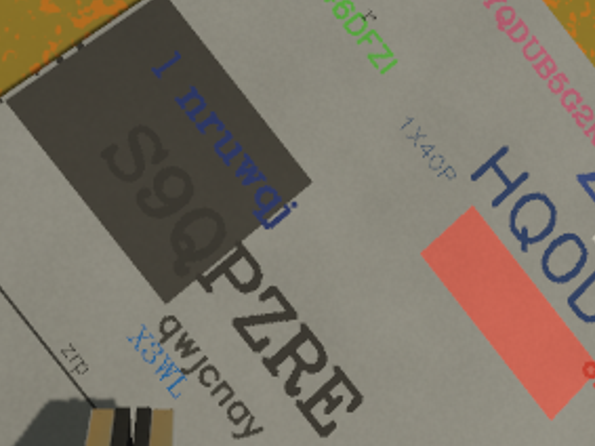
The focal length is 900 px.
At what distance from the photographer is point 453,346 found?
154 mm

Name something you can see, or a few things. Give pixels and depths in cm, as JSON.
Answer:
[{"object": "book", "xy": [219, 255], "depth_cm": 14.2}]

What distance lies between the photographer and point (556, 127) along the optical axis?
168 millimetres

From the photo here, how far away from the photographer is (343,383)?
14.6cm

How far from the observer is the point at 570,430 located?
0.159 meters

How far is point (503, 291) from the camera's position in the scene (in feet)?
0.520

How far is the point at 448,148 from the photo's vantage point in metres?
0.159
